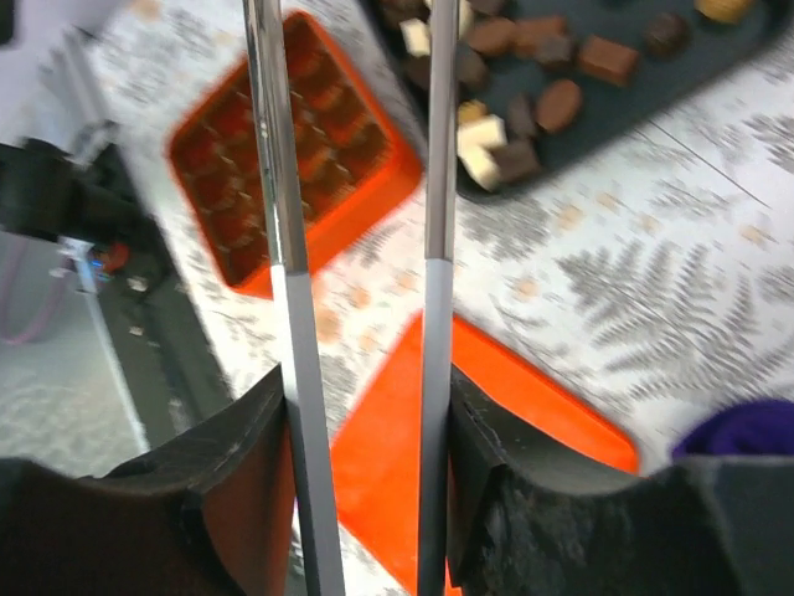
With the camera unmoved, the horizontal direction the shallow black plastic tray at (660, 90) must move in to be centred is left.
camera-frame move from the purple cloth at (766, 427) to the chocolate at (557, 111): 94mm to the left, 205mm up and 72mm forward
The answer for where the shallow black plastic tray at (660, 90) is vertically in the image relative to the purple cloth at (766, 427) is up.
